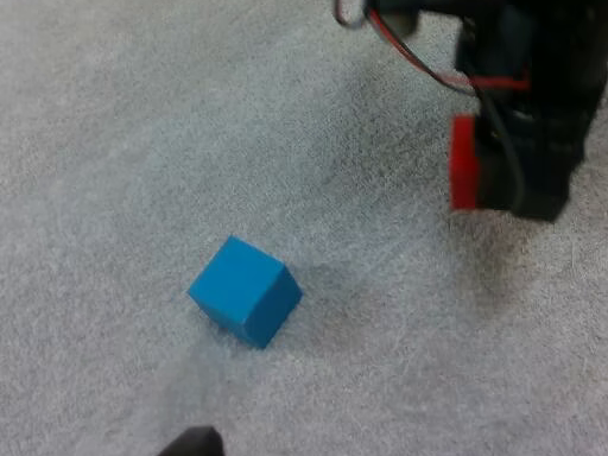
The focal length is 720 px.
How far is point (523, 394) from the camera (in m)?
0.283
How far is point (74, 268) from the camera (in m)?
0.331
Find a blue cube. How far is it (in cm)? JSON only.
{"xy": [246, 289], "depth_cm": 28.9}
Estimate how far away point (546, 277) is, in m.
0.309
